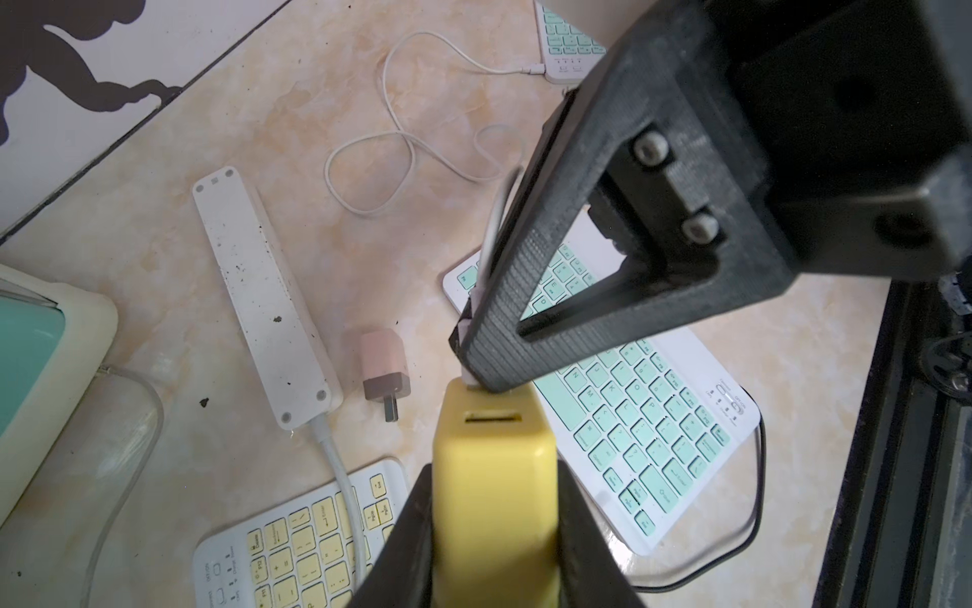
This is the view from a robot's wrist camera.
distance from the pink charger at [380, 368] to the yellow USB charger at [494, 525]	7.7 inches
longest side of the white power strip	8.9 inches
the yellow USB charger at [494, 525] observed depth	2.5 inches
breadth of the pink charger at [380, 368]	1.3 inches
the white power strip observed depth	10.6 inches
camera range to the pink charger at [380, 368]	9.5 inches
